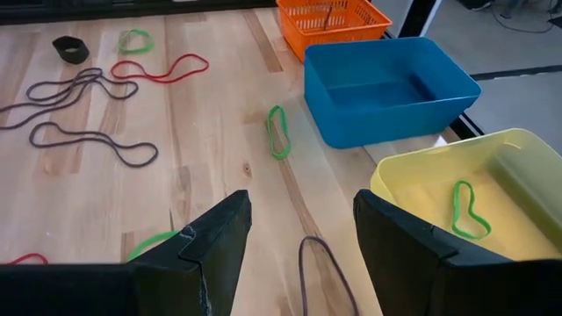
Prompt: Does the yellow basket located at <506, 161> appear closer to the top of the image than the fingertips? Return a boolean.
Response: true

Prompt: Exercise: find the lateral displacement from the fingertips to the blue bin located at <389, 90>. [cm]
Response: 14.8 right

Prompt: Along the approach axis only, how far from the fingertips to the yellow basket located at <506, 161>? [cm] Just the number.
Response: 19.0

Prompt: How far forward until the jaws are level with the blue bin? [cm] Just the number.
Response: 32.5

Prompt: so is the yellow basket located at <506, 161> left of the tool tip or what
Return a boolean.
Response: false

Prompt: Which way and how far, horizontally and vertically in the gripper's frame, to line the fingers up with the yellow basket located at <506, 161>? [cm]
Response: 23.5 right, 5.9 down

